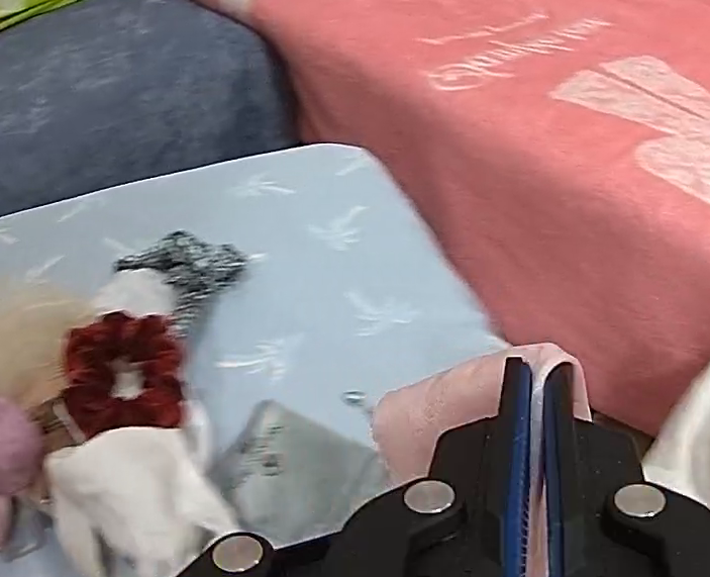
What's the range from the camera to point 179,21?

32.2 inches.

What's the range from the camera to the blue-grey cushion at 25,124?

25.3 inches.

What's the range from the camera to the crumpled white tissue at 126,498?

10.6 inches.

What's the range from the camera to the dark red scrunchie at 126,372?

12.7 inches.

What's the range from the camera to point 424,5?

27.2 inches.

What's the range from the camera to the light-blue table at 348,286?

17.3 inches.

